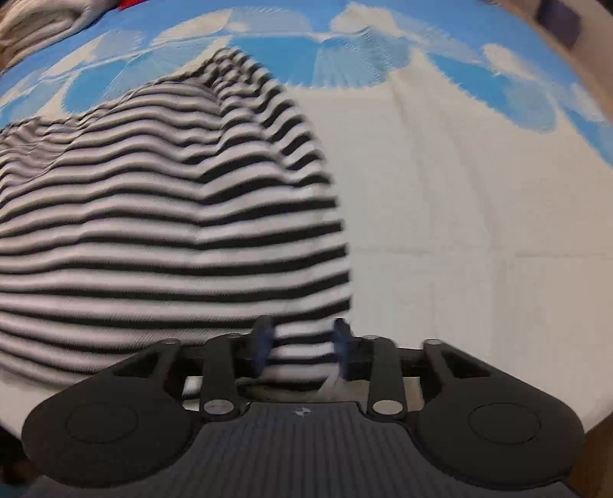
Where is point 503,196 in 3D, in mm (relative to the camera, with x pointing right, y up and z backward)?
(187, 56, -217)

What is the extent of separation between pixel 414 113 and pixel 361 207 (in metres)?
0.138

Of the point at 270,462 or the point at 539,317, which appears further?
the point at 539,317

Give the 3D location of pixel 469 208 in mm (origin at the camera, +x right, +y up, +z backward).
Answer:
(139, 40, -209)

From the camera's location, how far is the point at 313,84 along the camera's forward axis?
0.872ft

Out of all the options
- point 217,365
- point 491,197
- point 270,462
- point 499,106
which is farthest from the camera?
point 499,106

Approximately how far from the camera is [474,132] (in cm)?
24.8

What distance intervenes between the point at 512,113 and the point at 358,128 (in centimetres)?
24.6

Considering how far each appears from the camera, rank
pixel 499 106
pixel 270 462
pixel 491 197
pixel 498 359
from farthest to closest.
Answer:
pixel 499 106, pixel 491 197, pixel 498 359, pixel 270 462

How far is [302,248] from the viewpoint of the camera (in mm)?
168

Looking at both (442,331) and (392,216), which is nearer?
(442,331)

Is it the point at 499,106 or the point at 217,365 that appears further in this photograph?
the point at 499,106

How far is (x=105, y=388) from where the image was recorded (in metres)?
0.053

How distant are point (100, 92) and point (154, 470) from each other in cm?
44.9

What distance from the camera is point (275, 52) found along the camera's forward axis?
11.72 inches

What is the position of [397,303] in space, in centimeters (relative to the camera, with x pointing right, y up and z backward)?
(6.1, -3.1, -18.0)

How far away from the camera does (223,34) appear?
1.075ft

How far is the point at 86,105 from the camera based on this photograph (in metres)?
0.269

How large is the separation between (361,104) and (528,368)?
283 millimetres

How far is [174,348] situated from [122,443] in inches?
1.80

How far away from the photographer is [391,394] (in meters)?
0.062

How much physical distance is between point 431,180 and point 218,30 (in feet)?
1.317

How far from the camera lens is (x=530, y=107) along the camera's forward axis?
0.289m
